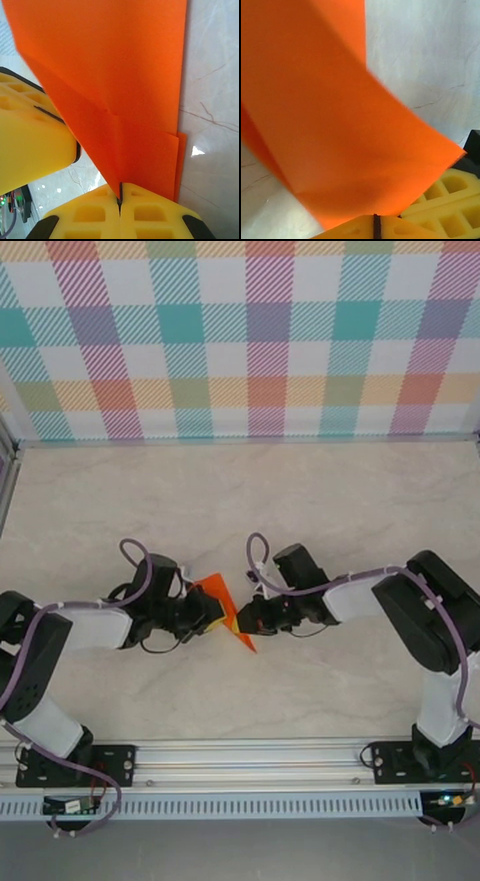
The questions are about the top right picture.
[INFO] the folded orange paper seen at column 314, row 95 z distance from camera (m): 0.086
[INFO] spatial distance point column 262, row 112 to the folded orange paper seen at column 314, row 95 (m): 0.016
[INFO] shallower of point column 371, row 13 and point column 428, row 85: point column 371, row 13
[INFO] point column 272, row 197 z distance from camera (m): 0.092
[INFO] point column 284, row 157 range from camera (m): 0.089
